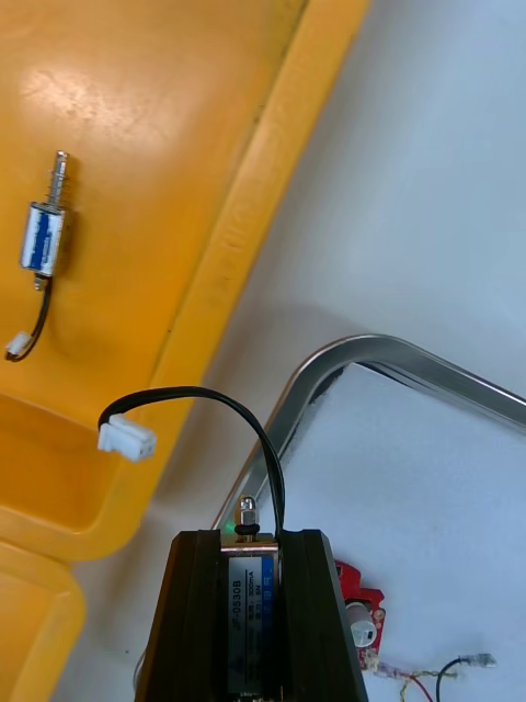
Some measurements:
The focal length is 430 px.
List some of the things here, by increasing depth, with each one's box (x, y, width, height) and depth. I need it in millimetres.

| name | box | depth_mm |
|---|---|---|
| metal tray | [214, 335, 312, 194] | 190 |
| yellow plastic bin | [0, 0, 367, 562] | 192 |
| red circuit board | [335, 561, 51, 108] | 247 |

